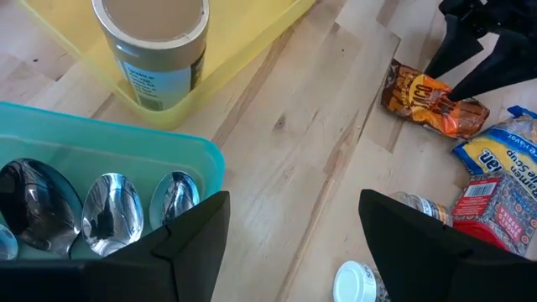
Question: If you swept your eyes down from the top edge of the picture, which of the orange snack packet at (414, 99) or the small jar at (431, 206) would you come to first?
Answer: the orange snack packet

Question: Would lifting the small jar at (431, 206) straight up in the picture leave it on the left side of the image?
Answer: no

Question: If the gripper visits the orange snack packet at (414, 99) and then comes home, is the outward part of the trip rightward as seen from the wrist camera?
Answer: yes

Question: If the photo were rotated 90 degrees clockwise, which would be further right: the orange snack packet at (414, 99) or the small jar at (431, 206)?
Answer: the orange snack packet

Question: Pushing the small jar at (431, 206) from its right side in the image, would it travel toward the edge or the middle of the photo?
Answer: the middle

